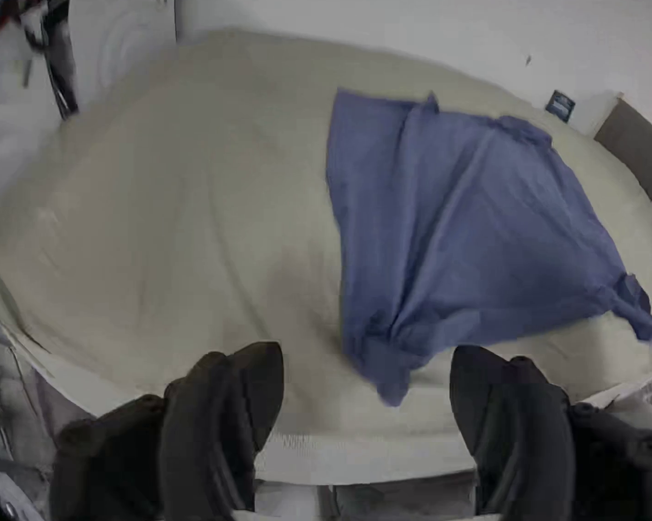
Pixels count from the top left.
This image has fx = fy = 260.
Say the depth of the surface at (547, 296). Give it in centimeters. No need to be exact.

24 centimeters

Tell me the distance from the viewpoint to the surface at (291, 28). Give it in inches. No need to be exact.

31 inches

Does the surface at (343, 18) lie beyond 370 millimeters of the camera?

yep

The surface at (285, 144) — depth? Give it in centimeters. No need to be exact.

33 centimeters

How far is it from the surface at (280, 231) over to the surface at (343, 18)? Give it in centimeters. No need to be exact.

104 centimeters

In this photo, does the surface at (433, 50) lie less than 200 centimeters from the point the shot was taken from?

yep

